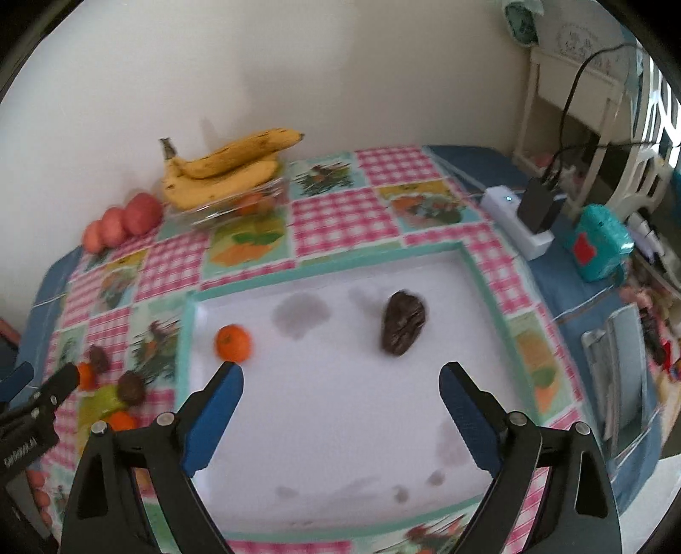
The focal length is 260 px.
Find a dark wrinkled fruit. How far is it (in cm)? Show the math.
Pixel: (405, 310)
Edge pixels: (388, 353), (413, 296)
Apparent size = sqrt((413 - 388)**2 + (353 - 296)**2) = 62 px
Physical size ~ 5.1 cm
Depth = focal length * physical size / apparent size = 260 * 5.1 / 62 = 21.4 cm
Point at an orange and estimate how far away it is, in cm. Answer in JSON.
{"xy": [233, 339], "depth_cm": 21.1}
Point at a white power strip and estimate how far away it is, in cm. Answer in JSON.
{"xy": [500, 203], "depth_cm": 28.8}
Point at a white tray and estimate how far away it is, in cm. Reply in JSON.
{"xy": [341, 433], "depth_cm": 18.7}
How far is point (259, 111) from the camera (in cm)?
34.7
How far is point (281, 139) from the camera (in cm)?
30.2
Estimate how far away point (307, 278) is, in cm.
25.4
